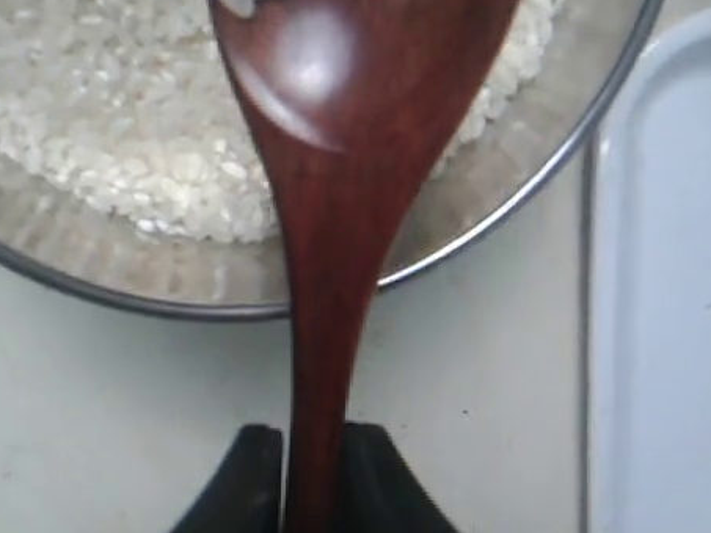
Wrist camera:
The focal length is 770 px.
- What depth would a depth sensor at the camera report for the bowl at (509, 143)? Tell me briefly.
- It's about 14.9 centimetres away.
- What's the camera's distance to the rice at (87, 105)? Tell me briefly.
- The camera is 13.9 centimetres from the rice at (87, 105).
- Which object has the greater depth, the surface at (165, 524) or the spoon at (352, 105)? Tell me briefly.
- The surface at (165, 524) is further away.
